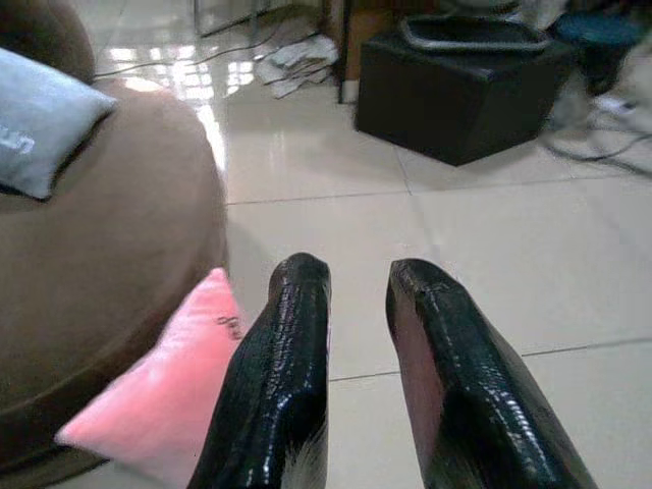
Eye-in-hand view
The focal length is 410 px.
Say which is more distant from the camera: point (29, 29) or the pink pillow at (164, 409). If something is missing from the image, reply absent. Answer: point (29, 29)
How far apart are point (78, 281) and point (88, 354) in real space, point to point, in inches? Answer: 3.7
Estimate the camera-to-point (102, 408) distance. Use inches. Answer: 17.8
